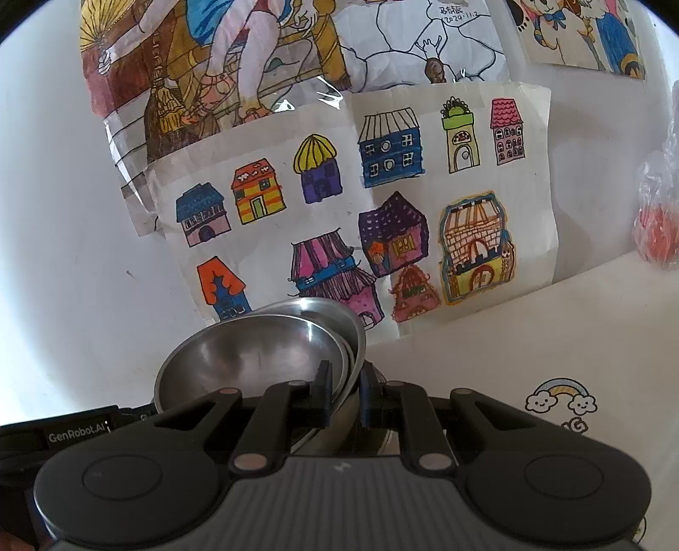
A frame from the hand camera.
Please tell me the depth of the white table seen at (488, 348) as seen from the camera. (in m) Its depth is about 0.258 m.
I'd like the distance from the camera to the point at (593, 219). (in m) Looks like 0.276 m.
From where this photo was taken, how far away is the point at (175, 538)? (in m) Looks like 0.032 m.
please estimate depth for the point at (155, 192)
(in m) 0.231 m, roughly.
